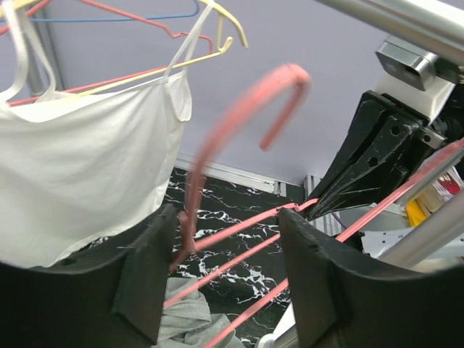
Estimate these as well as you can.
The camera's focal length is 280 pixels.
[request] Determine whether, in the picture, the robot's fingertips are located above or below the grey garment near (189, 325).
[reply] above
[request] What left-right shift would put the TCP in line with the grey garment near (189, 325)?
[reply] 6.9 cm to the left
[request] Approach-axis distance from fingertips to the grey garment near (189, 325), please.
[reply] 2.8 cm
